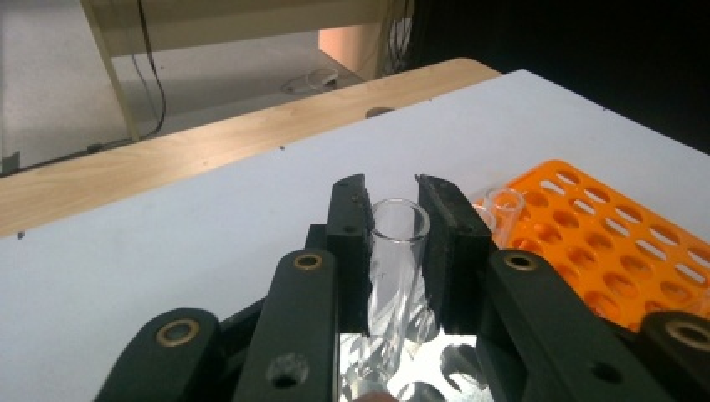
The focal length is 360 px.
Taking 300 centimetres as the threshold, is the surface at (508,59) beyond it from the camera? No.
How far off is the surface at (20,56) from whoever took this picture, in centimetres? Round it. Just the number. 193
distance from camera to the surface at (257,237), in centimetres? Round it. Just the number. 26
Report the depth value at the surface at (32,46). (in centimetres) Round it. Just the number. 203
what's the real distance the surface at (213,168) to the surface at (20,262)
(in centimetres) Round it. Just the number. 15
